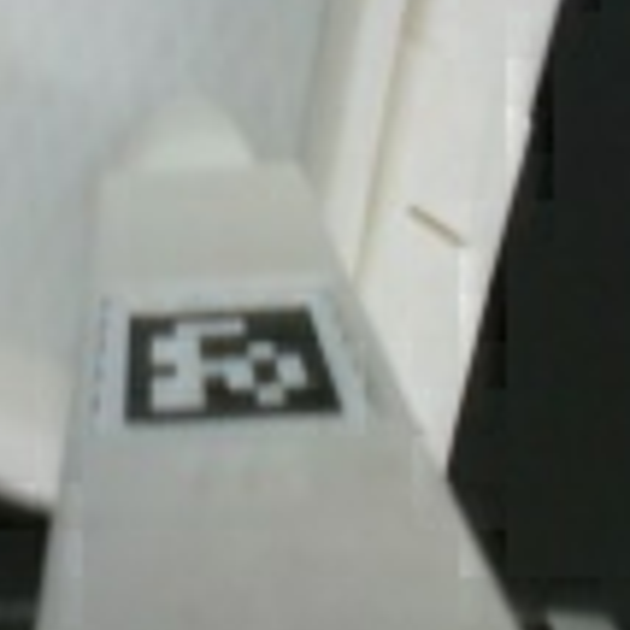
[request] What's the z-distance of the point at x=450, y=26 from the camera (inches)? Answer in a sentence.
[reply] The camera is 6.2 inches from the point at x=450, y=26.
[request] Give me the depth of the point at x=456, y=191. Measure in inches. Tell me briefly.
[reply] Estimated at 6.3 inches.
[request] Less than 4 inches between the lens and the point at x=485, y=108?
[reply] no
